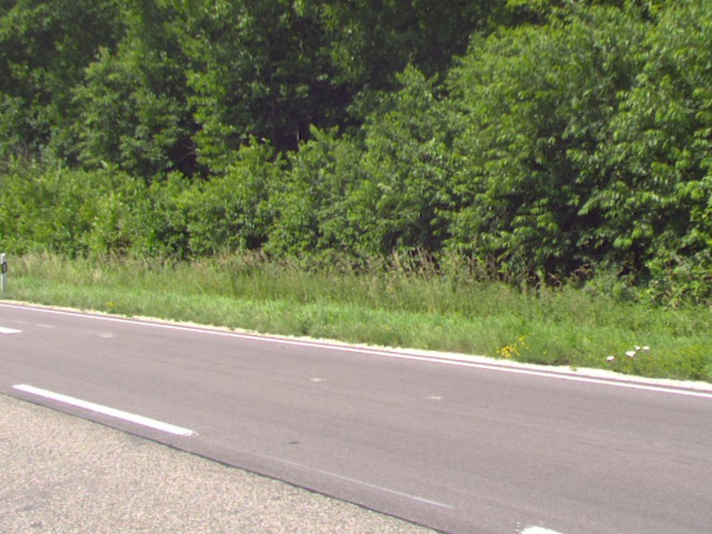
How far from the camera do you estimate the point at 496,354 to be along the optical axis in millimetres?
9722

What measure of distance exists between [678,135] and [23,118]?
4848cm

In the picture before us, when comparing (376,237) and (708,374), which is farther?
(376,237)

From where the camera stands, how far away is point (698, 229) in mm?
12040

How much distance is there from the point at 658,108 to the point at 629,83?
1930 mm

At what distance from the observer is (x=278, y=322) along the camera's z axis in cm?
1275

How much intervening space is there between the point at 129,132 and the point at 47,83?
8348 millimetres

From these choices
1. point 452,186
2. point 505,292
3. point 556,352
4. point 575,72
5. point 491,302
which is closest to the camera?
point 556,352

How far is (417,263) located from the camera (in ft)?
45.3

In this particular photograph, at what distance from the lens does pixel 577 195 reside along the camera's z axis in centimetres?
1367

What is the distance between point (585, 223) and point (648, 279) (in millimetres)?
1564

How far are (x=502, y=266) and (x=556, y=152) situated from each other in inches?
104

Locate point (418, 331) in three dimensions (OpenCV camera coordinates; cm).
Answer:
(91, 90, 1151)

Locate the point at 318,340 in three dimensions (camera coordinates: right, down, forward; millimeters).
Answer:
(-539, 1027, 11612)

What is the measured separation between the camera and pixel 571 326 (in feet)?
36.8

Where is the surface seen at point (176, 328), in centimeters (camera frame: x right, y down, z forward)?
(-306, 102, 1366)

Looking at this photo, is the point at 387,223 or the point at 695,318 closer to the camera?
the point at 695,318

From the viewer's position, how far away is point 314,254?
1790cm

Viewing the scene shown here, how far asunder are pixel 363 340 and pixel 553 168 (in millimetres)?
4770

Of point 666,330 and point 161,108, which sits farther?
point 161,108

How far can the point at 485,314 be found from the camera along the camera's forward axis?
1230 centimetres

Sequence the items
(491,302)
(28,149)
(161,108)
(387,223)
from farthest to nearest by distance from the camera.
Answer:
(28,149) > (161,108) > (387,223) > (491,302)

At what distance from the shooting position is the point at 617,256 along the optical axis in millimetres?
13285
